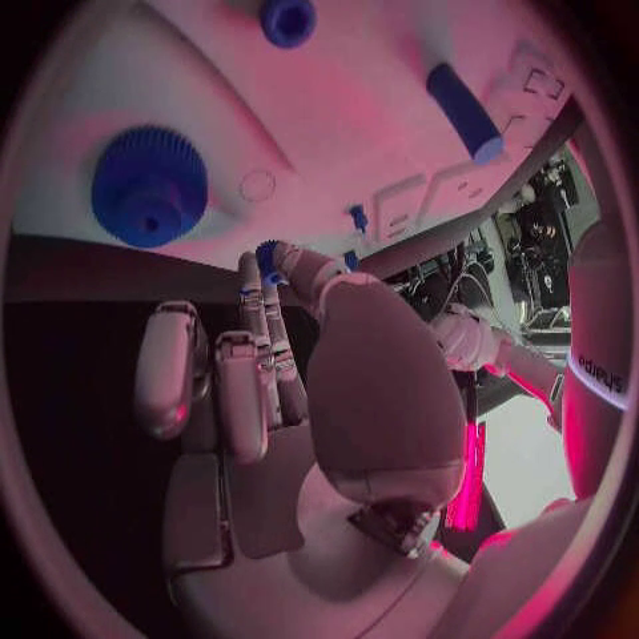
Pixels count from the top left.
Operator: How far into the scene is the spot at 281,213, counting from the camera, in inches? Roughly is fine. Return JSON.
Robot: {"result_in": 5}
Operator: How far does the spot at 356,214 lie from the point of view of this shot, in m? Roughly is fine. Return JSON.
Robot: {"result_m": 0.16}
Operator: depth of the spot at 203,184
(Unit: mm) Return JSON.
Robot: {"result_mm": 68}
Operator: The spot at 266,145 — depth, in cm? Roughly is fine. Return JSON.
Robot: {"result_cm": 8}
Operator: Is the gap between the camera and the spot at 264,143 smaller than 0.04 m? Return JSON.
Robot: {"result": false}
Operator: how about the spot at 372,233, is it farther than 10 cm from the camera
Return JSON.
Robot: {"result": true}
